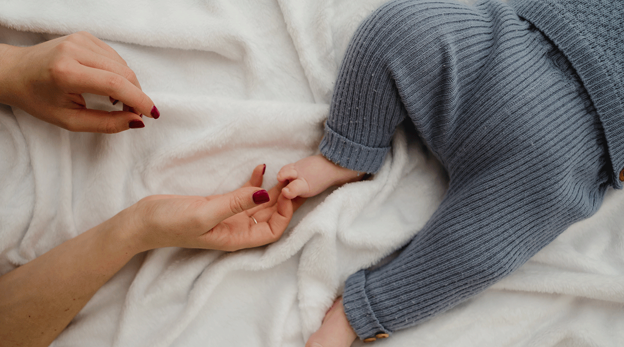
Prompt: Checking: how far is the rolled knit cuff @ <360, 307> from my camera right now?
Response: approx. 461 millimeters

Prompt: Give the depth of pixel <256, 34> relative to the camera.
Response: approx. 497 millimeters

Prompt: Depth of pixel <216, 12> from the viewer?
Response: approx. 487 millimeters

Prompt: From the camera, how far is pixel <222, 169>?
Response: approx. 489 millimeters

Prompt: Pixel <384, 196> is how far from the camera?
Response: approx. 500 millimeters

